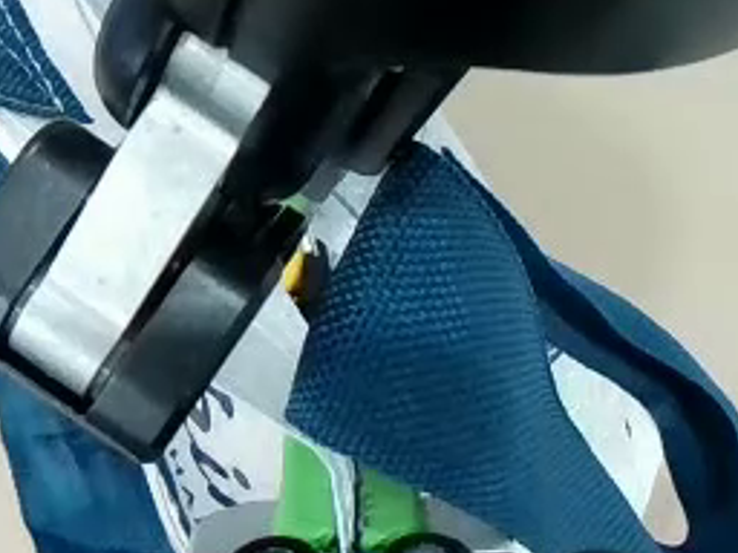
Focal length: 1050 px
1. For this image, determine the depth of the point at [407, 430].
Looks like 0.125 m.
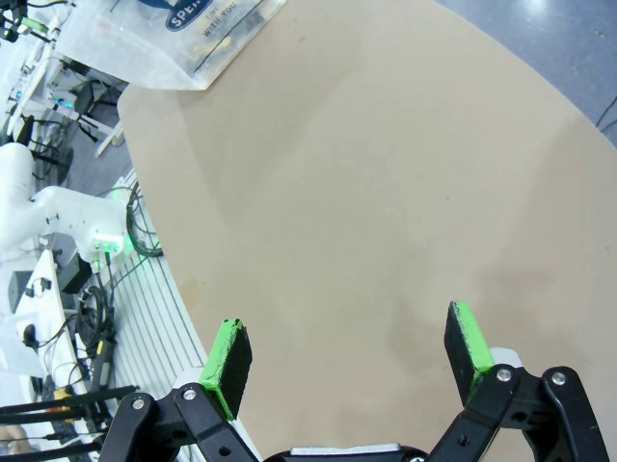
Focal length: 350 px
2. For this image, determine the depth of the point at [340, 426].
Looks like 0.381 m.
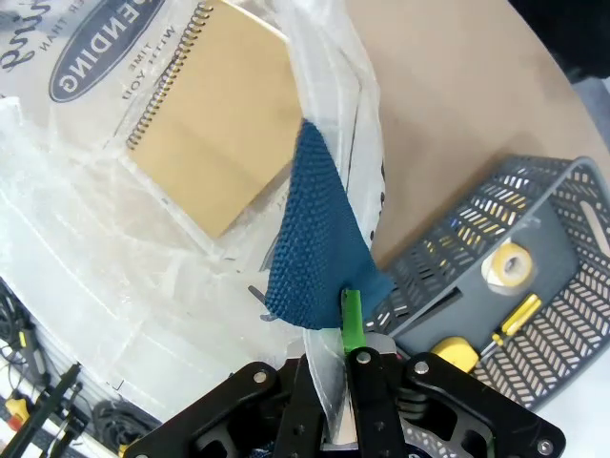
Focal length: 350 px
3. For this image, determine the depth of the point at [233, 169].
Looks like 0.335 m.
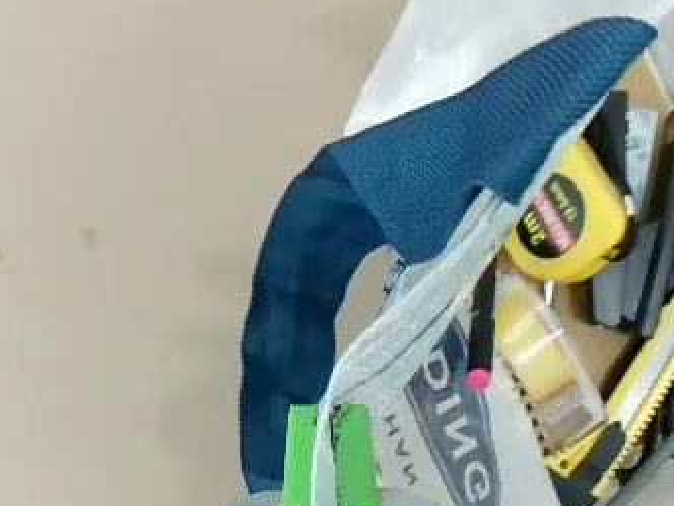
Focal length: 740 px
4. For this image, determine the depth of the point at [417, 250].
Looks like 0.134 m.
